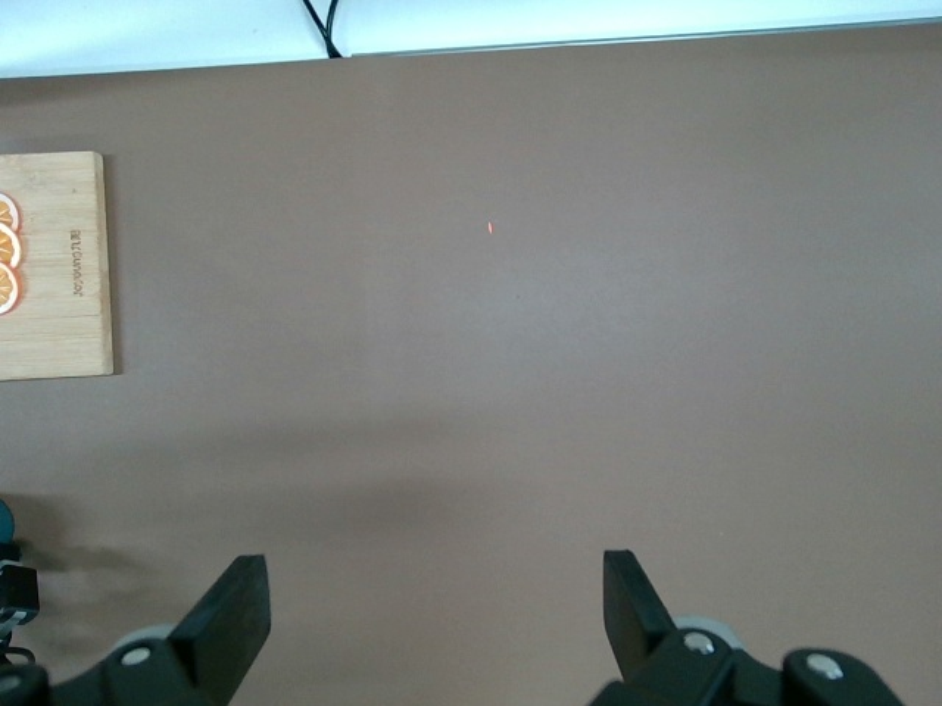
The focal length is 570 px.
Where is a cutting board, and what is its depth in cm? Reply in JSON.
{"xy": [53, 236], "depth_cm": 59.1}
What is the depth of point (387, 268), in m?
0.609
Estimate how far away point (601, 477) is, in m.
0.612
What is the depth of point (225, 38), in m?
0.605
